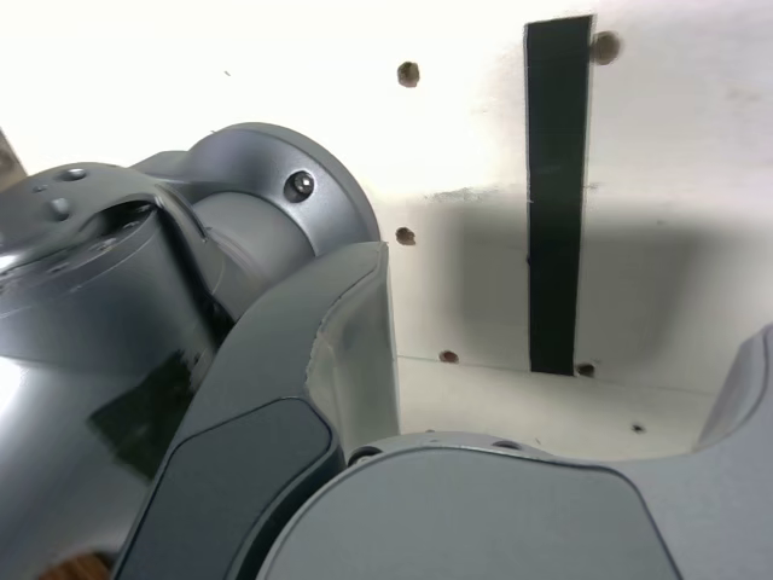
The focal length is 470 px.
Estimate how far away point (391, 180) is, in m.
0.20
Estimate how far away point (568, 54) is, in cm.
14.9
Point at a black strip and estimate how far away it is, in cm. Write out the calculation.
Location: (557, 192)
Edges: (528, 193), (584, 196)
Size in pixels = √((584 − 528)² + (196 − 193)²) = 56 px
Physical size ≈ 2.0 cm
Depth = focal length × physical size / size in pixels = 470 × 2.0 / 56 = 16.8 cm
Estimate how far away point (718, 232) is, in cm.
16.4
